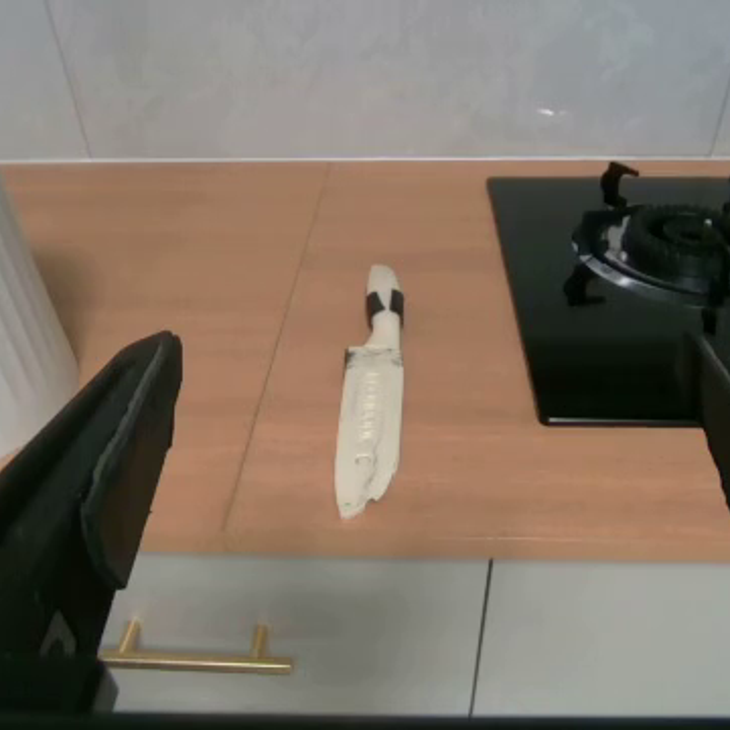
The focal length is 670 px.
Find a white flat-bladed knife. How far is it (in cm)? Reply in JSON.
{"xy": [368, 459], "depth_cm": 39.0}
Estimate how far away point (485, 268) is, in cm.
56.7
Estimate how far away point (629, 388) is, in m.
0.443
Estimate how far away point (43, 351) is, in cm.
44.1
